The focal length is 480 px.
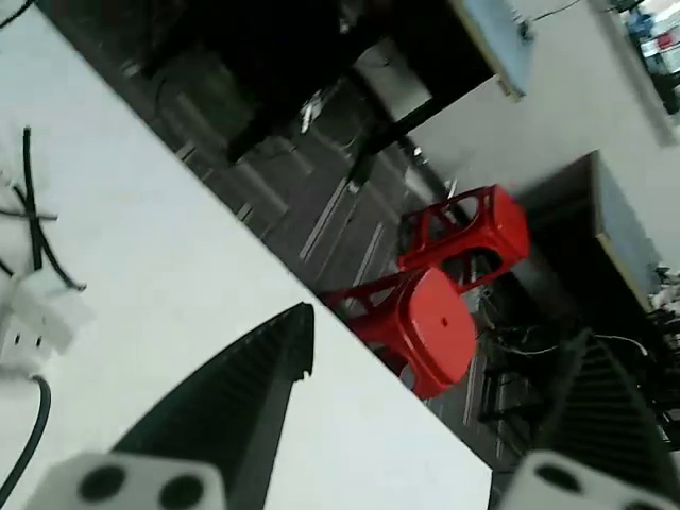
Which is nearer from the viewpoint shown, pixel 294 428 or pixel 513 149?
pixel 294 428

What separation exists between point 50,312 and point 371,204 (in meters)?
1.693

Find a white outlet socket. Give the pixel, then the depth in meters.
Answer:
(32, 315), 0.338 meters

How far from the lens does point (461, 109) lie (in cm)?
209.9

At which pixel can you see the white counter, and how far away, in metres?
(159,266), 0.418 metres

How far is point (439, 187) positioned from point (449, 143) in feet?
0.867

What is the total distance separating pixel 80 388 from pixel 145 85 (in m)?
1.277

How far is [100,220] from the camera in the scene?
0.399 metres

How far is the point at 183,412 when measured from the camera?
0.294 ft

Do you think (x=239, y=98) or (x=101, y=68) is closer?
(x=101, y=68)

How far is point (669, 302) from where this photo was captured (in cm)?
187.1

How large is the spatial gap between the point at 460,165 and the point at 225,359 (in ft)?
7.425

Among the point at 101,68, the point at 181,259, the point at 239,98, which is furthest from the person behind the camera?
the point at 239,98

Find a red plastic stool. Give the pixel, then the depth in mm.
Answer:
(431,319), 1309 mm

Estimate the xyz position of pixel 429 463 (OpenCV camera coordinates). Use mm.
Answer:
(109, 246, 552)

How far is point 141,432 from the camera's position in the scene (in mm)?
84

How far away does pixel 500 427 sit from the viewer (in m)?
1.987

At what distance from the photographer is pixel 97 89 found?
44.7cm

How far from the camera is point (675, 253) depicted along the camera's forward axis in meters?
2.103

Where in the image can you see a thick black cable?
(32, 442)

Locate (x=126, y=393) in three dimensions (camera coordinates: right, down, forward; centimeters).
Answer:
(-15.4, 10.8, 36.0)
